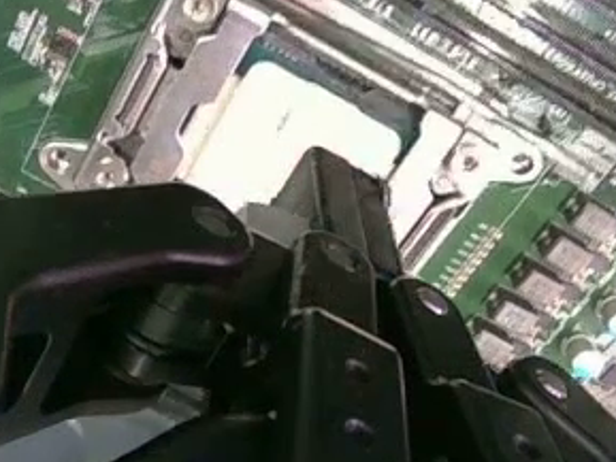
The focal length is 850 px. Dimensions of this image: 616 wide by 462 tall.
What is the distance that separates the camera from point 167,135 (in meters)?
0.19

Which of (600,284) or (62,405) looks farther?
(600,284)

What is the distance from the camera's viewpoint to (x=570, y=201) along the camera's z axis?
0.677ft

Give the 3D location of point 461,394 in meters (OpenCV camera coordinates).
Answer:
(0.018, 0.020, 0.101)

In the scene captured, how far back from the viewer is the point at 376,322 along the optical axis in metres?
0.11

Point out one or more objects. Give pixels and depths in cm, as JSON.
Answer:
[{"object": "cpu", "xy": [288, 130], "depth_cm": 19.2}]

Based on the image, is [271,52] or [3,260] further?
[271,52]

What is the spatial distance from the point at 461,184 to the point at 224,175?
5.6cm

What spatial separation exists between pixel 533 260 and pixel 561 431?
10.5 cm

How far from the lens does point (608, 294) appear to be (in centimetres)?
21.9

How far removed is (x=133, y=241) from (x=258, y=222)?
0.03 m

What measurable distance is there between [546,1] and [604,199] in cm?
5.2

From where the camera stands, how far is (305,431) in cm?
7.9

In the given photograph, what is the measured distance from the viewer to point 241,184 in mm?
198

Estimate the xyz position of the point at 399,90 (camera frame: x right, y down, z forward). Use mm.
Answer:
(20, -32, 191)

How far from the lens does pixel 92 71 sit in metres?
0.19

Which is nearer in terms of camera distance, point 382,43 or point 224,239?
point 224,239

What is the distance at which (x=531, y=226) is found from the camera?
210mm
